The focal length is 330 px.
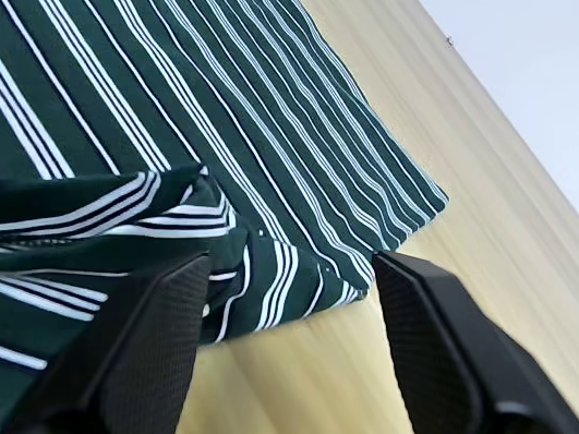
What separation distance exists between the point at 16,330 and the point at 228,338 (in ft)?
0.207

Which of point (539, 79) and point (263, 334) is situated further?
point (539, 79)

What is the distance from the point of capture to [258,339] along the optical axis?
0.427 ft

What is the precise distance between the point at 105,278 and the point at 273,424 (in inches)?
3.06

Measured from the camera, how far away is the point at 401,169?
268mm

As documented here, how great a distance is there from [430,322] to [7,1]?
7.78 inches

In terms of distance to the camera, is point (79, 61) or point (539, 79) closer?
point (79, 61)

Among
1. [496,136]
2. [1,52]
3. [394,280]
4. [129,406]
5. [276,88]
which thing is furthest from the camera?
[496,136]

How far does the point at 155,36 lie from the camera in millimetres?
182

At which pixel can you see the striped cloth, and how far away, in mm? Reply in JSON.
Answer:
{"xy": [109, 76], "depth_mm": 151}

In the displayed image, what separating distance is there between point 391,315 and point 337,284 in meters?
0.076

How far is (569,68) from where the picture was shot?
21.94 inches

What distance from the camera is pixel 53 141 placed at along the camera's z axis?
123 mm

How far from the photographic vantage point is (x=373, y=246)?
19.9cm

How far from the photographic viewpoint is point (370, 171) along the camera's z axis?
0.789ft

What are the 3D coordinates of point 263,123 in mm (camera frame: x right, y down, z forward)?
(-15, -55, 198)

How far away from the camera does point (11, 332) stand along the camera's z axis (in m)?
0.091

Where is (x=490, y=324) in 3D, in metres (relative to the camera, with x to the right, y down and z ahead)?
(0.038, 0.020, 0.061)
